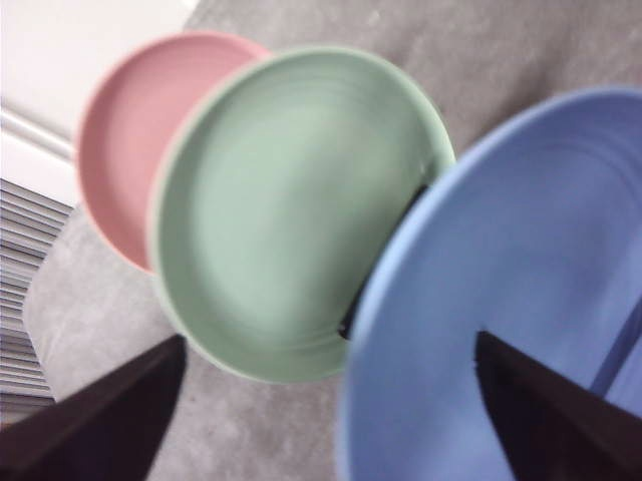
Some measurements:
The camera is 295 millimeters above the table.
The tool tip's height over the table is 194 millimeters.
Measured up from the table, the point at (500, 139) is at 183 millimeters.
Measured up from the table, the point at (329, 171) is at 108 millimeters.
